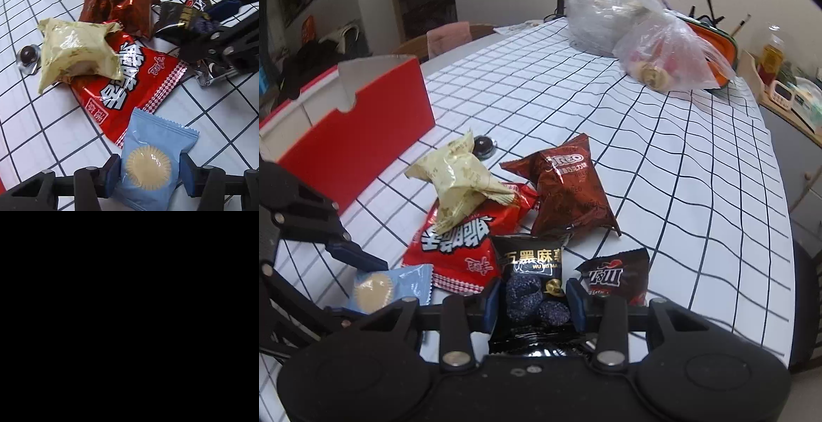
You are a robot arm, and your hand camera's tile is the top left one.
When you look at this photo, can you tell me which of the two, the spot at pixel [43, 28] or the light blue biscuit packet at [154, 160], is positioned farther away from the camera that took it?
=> The spot at pixel [43, 28]
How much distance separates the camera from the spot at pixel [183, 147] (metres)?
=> About 0.15 m
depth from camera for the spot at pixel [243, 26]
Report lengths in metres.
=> About 0.10 m
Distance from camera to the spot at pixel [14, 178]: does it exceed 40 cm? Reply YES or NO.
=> NO
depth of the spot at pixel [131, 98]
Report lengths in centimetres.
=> About 17 cm
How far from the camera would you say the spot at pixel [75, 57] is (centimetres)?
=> About 15 cm
